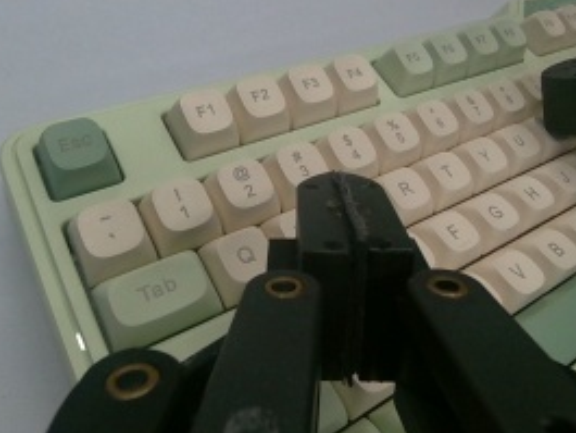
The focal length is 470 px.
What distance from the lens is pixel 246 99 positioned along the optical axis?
144 millimetres

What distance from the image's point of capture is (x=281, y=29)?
236mm

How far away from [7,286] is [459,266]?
133 millimetres

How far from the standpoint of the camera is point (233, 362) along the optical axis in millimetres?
58

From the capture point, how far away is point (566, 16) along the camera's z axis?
21.7 centimetres

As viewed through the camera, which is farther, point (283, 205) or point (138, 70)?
point (138, 70)

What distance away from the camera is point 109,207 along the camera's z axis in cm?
11.6

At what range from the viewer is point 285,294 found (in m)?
0.071

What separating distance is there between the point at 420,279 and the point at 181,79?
6.28 inches

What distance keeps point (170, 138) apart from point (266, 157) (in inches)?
1.17

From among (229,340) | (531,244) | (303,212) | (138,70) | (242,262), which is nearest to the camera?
(229,340)

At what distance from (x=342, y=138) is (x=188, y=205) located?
54mm

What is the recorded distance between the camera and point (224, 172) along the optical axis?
130 mm

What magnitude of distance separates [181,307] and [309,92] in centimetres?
8.2

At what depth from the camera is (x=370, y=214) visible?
85 millimetres

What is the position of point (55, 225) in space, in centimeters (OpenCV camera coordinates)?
(-6.0, 0.2, 12.0)

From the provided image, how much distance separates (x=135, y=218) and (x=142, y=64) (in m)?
0.112

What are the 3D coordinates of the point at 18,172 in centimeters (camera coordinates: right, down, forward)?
(-7.3, -1.2, 12.5)

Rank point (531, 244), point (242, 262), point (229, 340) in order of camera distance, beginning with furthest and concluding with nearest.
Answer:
1. point (531, 244)
2. point (242, 262)
3. point (229, 340)

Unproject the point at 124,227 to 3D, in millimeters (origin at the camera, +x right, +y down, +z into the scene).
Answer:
(-40, 3, 115)

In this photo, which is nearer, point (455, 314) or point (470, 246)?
point (455, 314)

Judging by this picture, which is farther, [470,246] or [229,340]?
[470,246]

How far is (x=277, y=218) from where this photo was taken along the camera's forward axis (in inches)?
5.11
